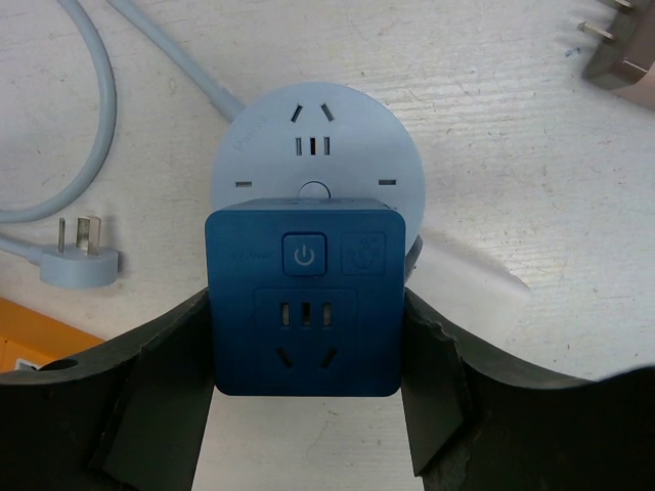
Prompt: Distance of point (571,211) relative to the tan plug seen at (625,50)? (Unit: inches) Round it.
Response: 3

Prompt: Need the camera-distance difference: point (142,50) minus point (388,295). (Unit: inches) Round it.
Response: 4

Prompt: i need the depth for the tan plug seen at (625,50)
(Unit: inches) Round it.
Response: 6

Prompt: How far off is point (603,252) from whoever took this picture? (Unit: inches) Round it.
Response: 8

